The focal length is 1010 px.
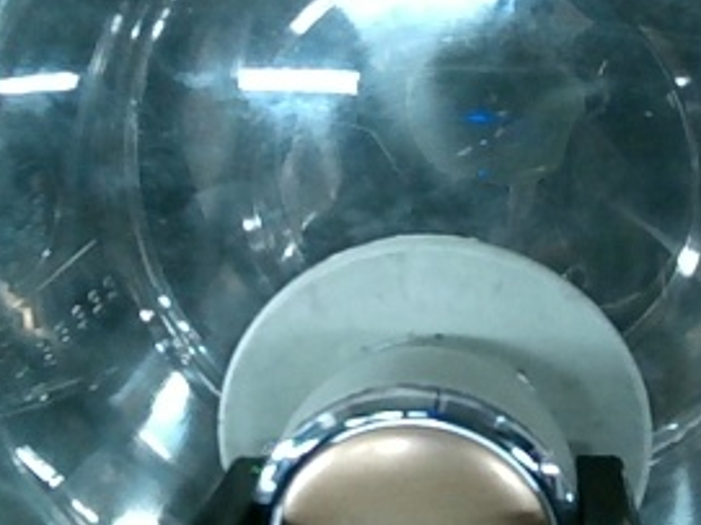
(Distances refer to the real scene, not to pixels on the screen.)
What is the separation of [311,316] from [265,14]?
73mm

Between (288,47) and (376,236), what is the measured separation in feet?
0.148

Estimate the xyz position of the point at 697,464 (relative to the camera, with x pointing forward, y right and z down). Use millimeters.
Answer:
(219, 76, 44)

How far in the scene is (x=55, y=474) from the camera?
0.792 ft

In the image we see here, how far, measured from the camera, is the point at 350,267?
163 mm

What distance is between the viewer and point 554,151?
0.680 feet

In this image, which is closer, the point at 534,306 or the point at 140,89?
the point at 534,306

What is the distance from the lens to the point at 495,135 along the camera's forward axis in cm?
20.7

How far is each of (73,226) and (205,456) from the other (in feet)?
0.198

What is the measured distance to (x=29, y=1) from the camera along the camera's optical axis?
19.7 cm

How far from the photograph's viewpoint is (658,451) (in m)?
0.221

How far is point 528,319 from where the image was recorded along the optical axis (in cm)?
16.0

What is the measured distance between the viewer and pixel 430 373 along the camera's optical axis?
147 millimetres

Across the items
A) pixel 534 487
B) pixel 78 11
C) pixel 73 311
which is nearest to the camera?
pixel 534 487

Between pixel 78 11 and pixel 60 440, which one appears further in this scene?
pixel 60 440

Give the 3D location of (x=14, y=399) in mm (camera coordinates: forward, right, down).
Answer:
(236, -73, 29)

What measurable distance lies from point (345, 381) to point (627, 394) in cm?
4.7
